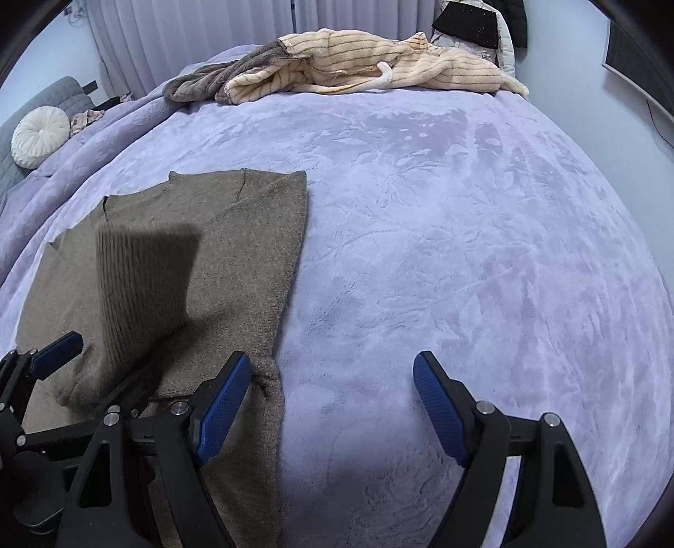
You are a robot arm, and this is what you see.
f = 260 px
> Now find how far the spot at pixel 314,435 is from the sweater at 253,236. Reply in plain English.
I'd say 0.139 meters.
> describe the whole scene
This is a bedroom seen from above a bed with a fuzzy lavender cover. A brown-grey knit garment is spread out on the left with one ribbed part lifted up near the left gripper, while the right gripper is open over bare cover. Striped cream and brown fabric is heaped at the far edge, with grey curtains behind it.
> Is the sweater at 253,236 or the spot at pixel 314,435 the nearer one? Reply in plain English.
I'd say the spot at pixel 314,435.
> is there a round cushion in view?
Yes, a white one at the upper left.
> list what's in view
A bed with a lavender cover, a brown-grey knit garment, a pile of striped cream and brown fabric, a round white cushion, curtains, a dark screen on the wall, some clothing at the back and black grippers with blue pads.
